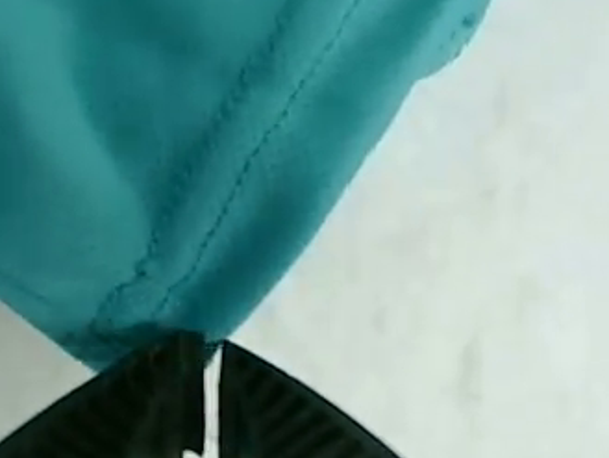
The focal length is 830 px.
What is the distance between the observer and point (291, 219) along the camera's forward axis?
146 millimetres

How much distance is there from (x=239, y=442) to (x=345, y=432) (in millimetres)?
16

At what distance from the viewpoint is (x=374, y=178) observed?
0.15 metres

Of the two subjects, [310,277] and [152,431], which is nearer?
[152,431]

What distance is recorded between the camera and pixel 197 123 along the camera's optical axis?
0.475ft

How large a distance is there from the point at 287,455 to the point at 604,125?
0.307 feet

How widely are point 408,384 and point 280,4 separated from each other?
0.07 metres

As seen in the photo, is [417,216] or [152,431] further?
[417,216]

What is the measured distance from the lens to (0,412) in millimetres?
150

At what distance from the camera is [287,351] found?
6.16 inches

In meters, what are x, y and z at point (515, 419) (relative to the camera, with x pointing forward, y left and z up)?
(0.164, -0.041, -0.037)

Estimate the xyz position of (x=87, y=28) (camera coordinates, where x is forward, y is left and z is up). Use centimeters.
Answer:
(14.2, 3.7, 3.4)

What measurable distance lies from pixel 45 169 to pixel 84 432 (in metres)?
0.05

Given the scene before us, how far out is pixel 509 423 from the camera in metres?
0.16

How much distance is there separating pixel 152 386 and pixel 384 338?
2.16 inches

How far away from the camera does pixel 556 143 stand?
0.16 meters

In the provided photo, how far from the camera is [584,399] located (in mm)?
165

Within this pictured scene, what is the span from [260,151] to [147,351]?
4.1 cm

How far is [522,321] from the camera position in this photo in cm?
16.2

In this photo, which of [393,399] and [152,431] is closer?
[152,431]

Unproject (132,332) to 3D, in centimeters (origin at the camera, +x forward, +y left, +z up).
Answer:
(14.2, 3.0, -1.8)
